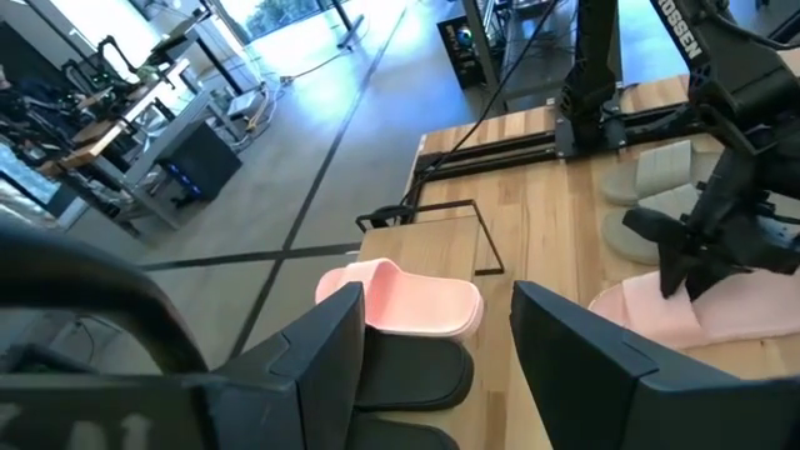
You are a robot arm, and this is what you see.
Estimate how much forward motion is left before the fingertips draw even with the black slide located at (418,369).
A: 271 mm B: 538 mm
A
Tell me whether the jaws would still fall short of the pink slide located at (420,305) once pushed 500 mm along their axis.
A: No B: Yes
A
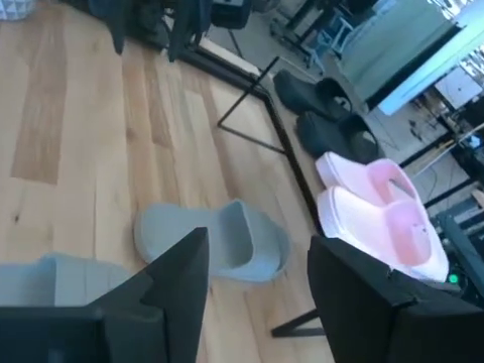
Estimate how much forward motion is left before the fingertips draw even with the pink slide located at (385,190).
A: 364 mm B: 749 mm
A
